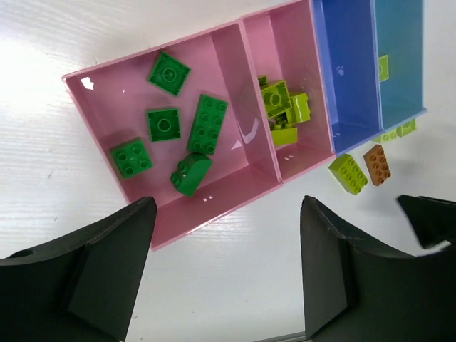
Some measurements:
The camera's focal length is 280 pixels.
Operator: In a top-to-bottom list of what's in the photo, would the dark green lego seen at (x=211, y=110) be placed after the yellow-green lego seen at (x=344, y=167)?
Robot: no
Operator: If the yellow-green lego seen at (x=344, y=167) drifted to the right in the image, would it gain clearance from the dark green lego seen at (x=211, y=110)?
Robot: yes
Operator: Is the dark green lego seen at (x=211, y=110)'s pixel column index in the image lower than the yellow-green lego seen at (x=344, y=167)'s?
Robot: yes
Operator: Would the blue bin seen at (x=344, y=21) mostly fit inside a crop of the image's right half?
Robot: yes
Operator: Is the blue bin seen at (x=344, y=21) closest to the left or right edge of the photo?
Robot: right
